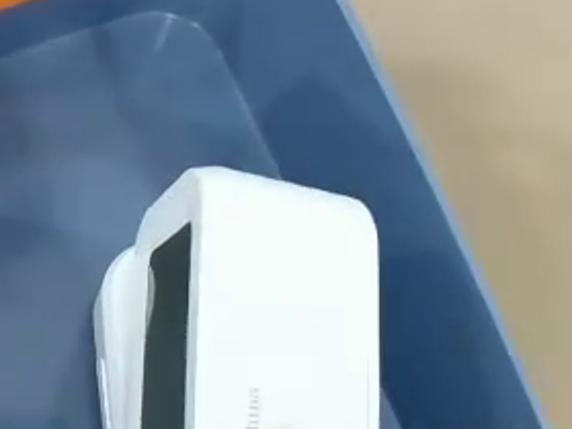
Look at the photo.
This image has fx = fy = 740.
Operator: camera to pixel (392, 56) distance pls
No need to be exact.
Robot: It's roughly 0.36 m from the lens.
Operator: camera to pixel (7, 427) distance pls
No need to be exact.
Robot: It's roughly 0.25 m from the lens.
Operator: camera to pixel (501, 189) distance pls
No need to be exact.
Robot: It's roughly 0.37 m from the lens.
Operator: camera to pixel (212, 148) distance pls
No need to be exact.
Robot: It's roughly 0.31 m from the lens.
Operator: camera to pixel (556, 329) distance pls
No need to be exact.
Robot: It's roughly 0.36 m from the lens.
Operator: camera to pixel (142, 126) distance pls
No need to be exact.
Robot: It's roughly 0.30 m from the lens.
